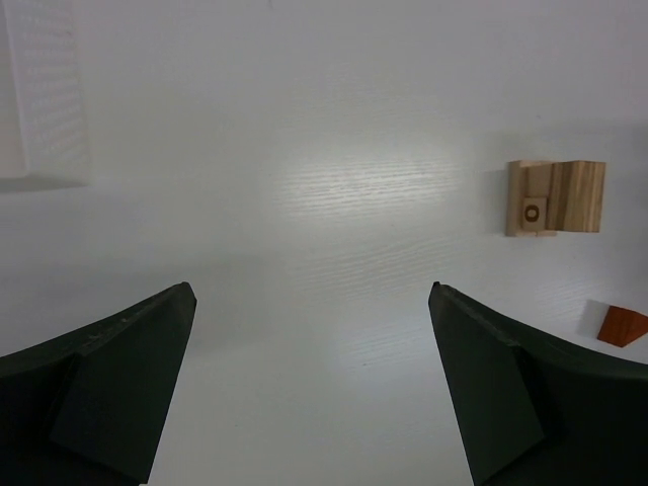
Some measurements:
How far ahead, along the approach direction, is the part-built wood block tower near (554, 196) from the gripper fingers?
Looks like 0.172 meters.

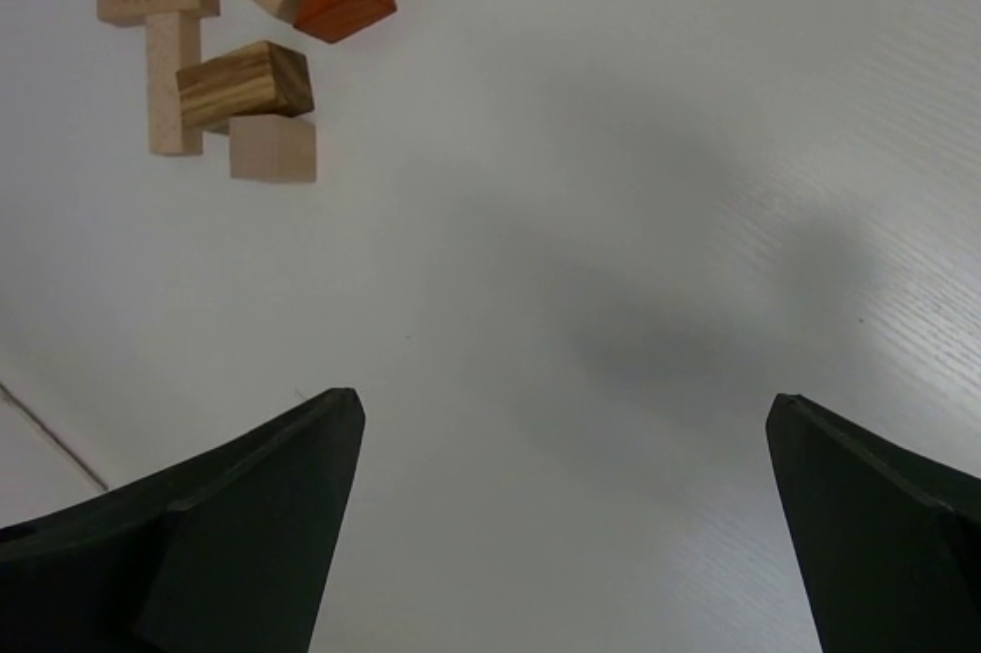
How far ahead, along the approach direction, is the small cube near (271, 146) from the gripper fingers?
Looks like 0.202 meters.

